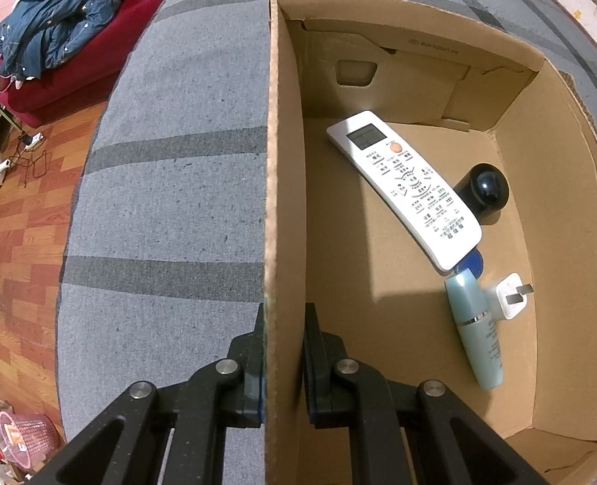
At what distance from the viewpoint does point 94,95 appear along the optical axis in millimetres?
959

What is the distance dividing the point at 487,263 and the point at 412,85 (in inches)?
5.94

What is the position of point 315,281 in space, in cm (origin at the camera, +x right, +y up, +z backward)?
(1.1, -2.5, -18.0)

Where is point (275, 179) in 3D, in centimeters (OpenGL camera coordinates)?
(-0.6, 1.7, -7.6)

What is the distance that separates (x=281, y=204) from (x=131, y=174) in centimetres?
20.8

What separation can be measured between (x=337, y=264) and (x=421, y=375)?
9.7 centimetres

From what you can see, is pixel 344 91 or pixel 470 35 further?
pixel 344 91

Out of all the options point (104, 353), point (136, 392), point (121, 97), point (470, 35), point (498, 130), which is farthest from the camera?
point (121, 97)

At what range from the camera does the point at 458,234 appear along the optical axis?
166mm

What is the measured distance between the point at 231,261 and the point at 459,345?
173 millimetres

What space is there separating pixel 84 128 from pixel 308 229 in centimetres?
145.1

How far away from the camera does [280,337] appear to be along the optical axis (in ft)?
0.228

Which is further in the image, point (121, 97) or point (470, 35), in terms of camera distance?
point (121, 97)

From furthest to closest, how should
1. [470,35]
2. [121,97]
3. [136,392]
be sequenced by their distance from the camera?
[121,97], [470,35], [136,392]

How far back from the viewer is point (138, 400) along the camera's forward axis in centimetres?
5.8

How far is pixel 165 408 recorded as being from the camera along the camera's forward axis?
62mm

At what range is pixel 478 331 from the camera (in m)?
0.146

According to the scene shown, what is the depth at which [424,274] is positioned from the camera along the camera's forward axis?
180mm

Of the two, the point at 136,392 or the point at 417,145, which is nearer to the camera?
the point at 136,392

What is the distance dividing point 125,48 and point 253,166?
1.107 m

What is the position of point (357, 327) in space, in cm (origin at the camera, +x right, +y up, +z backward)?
(3.8, -5.5, -17.1)

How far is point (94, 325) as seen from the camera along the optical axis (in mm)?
180

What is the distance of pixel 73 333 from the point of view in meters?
0.178
